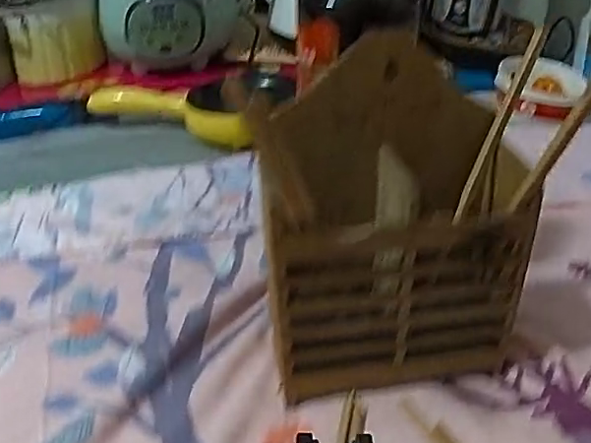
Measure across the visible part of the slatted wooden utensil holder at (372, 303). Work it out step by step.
True size ≈ 20.2 cm
Opposite edges: (367, 34), (425, 379)
Size in the image = sqrt((425 - 367)^2 + (379 - 34)^2) = 350 px
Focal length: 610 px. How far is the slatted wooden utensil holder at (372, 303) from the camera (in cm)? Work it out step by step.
Distance from the camera = focal length * true size / size in the image = 610 * 20.2 / 350 = 35.2 cm
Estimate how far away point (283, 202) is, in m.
0.27
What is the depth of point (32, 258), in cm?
46.7
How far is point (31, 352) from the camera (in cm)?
37.7
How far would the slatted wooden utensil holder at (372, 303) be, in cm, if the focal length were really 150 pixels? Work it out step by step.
Distance from the camera = focal length * true size / size in the image = 150 * 20.2 / 350 = 8.7 cm
